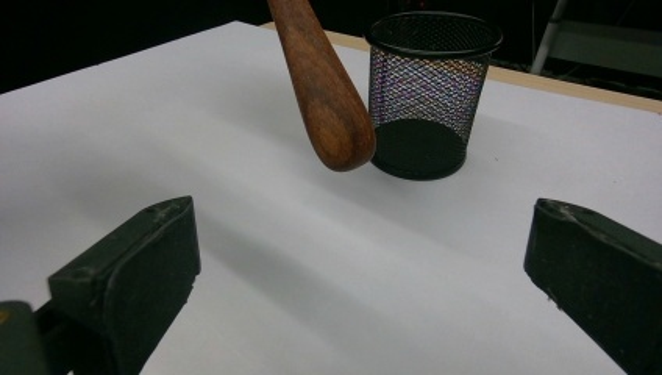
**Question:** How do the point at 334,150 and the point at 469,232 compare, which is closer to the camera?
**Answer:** point at 334,150

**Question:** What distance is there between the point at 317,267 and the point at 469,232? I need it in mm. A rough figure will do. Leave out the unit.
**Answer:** 100

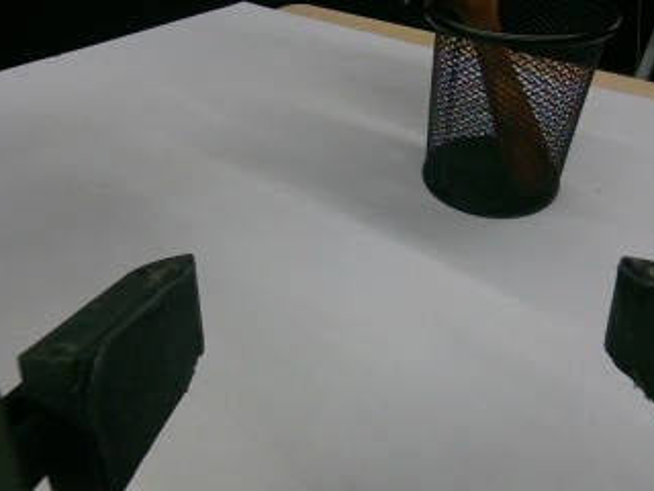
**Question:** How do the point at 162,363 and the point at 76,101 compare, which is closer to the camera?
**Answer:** point at 162,363

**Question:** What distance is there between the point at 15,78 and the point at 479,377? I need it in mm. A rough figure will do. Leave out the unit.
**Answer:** 479

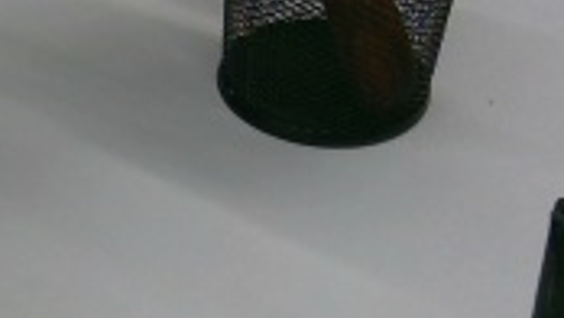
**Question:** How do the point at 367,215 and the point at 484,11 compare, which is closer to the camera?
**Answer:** point at 367,215

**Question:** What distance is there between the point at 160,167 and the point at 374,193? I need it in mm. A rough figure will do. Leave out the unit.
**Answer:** 73

